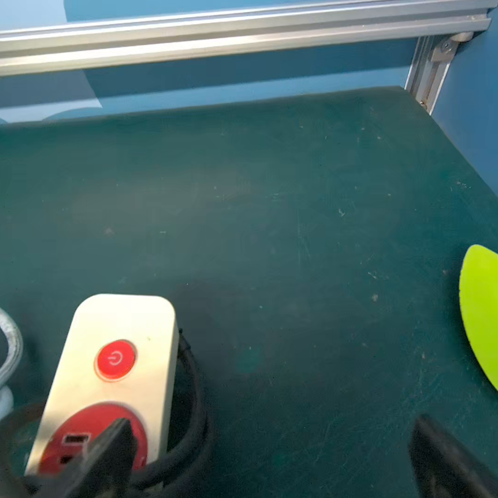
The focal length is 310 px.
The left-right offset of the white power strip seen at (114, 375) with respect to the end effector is 0.065 meters to the left.
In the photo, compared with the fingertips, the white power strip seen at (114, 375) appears higher.
